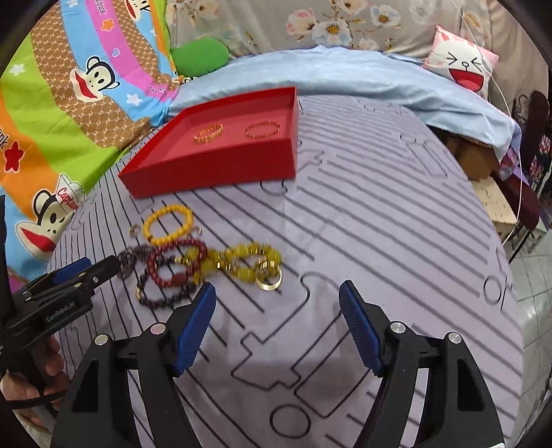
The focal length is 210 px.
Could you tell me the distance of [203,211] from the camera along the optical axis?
222mm

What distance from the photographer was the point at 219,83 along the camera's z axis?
556 mm

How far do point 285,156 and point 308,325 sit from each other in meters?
0.153

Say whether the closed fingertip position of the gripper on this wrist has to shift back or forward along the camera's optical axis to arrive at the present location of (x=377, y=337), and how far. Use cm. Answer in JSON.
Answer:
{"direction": "back", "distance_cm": 5.9}

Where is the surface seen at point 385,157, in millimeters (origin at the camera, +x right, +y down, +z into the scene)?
(132, -92, 227)

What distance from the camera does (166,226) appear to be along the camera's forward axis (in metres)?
0.218

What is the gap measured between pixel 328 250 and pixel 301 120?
0.261 metres

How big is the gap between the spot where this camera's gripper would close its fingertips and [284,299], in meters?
0.022

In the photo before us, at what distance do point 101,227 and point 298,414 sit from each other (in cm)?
34.4

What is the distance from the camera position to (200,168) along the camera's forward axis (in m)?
0.216

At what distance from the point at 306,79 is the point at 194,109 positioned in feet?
0.943

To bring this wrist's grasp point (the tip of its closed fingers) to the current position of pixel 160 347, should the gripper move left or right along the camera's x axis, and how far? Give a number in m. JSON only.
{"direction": "left", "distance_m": 0.045}

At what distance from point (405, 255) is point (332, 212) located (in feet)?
0.247

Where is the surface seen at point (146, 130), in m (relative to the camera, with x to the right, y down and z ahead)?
(-0.380, -0.297, 0.487)

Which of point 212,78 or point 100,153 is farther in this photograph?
point 212,78

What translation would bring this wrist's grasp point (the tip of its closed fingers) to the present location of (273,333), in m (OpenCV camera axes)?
(-0.003, 0.032, 0.003)

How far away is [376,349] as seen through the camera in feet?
0.216

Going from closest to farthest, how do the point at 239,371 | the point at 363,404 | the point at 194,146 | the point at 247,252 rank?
1. the point at 363,404
2. the point at 239,371
3. the point at 247,252
4. the point at 194,146

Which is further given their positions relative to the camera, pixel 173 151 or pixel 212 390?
pixel 173 151

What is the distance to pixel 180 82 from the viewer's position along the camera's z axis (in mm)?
796

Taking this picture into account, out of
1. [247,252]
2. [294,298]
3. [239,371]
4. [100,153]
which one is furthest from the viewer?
[100,153]

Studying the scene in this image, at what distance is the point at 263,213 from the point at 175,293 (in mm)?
109

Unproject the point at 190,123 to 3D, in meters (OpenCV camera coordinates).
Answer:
(-0.187, -0.237, 0.395)

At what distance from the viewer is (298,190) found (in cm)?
21.4

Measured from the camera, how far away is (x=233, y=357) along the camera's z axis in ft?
0.408

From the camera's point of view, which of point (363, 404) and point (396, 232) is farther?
point (396, 232)

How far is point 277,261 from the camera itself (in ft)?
0.528
